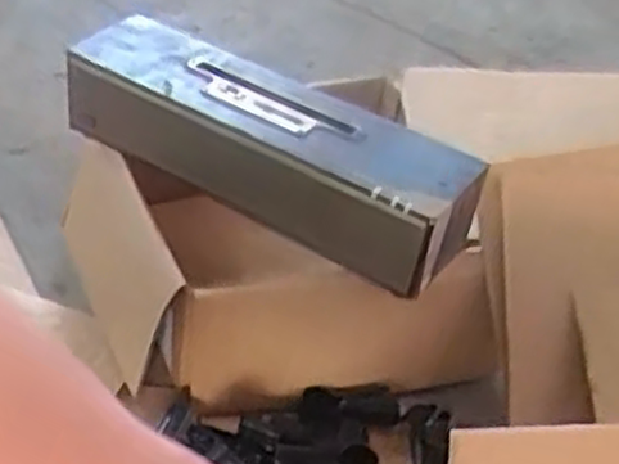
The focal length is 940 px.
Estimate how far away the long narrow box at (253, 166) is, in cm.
83.7
